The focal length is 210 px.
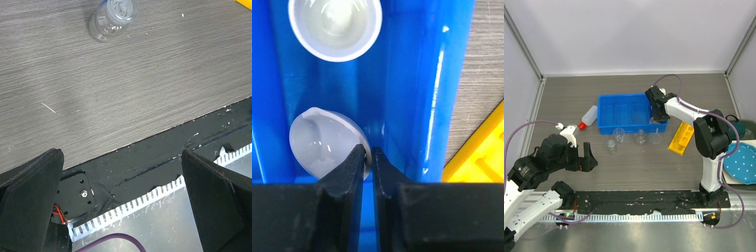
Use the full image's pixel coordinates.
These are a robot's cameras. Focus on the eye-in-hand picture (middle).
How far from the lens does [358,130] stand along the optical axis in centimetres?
13.8

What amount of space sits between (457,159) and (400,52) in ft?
0.405

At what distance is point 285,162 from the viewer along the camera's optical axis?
15.3 cm

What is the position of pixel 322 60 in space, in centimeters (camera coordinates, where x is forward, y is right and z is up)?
(14.5, -4.0, 4.7)

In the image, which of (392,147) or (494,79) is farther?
(494,79)

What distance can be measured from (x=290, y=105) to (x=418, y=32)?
4.20 inches

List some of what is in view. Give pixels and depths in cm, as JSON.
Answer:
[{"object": "small white dish", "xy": [325, 150], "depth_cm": 15.4}]

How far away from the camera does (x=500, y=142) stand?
0.619ft

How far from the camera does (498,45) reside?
16.6cm

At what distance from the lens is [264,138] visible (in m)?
0.119

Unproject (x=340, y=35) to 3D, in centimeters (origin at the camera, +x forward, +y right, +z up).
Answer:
(11.7, -2.2, 5.2)

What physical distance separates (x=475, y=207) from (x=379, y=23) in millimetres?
100

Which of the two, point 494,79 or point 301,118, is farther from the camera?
point 494,79

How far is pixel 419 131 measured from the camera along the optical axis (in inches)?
3.99

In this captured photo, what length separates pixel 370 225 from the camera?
0.459 feet

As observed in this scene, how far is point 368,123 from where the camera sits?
6.73 inches

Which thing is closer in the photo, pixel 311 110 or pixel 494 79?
pixel 311 110

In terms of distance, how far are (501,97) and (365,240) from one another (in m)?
0.164
